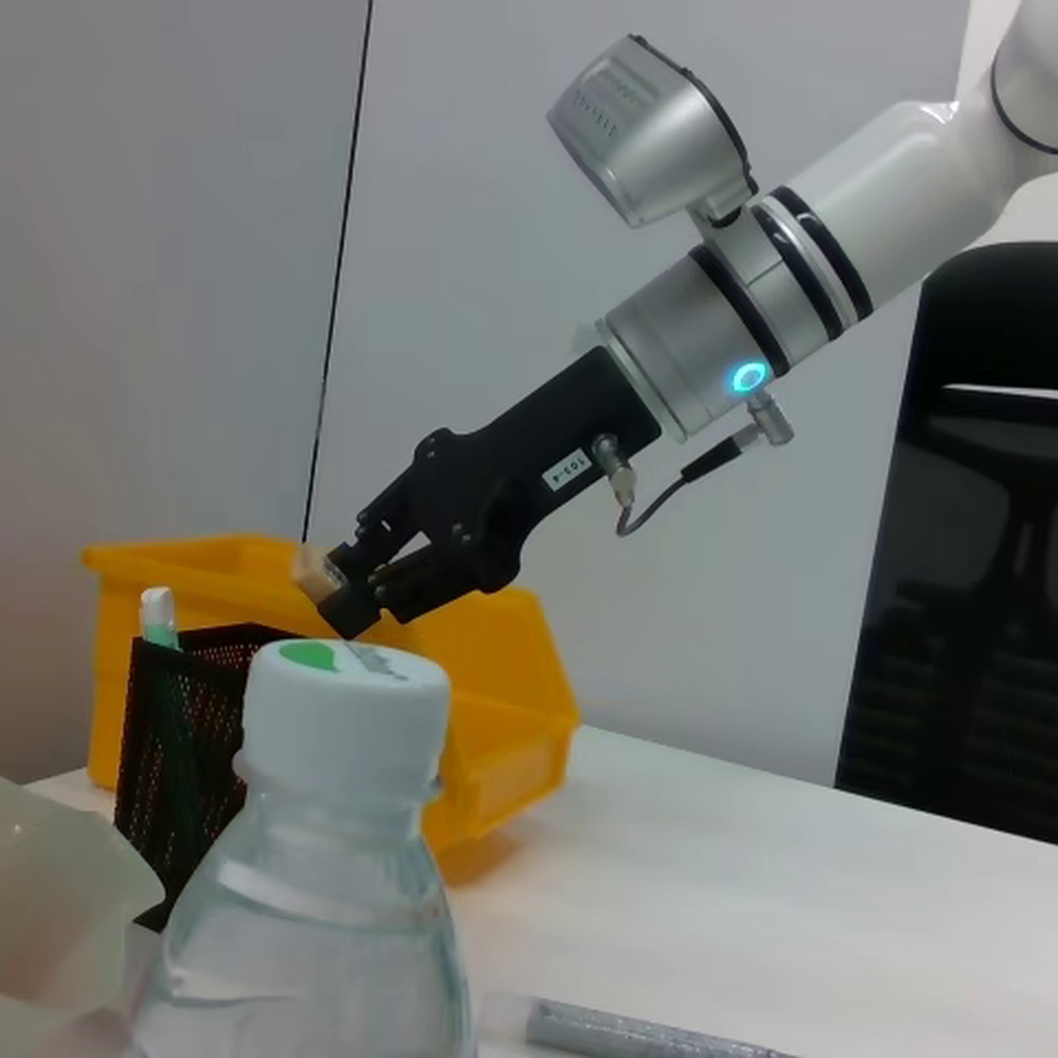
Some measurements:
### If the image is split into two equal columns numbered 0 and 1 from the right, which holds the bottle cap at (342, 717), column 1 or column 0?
Column 1

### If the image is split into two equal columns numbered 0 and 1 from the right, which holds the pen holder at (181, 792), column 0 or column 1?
Column 1

